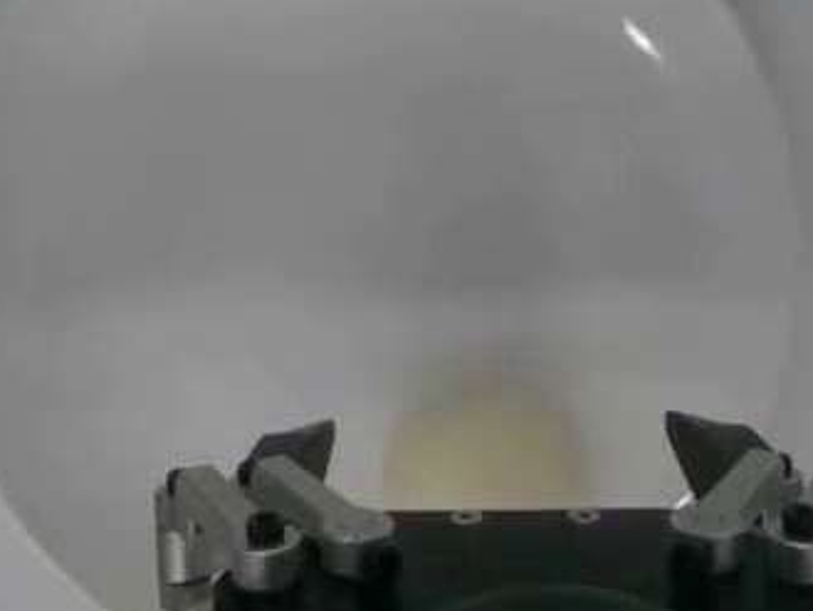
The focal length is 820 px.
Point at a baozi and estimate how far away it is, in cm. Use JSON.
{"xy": [480, 448], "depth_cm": 32.1}
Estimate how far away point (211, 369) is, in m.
0.303
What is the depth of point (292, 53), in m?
0.301
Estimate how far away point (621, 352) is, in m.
0.329
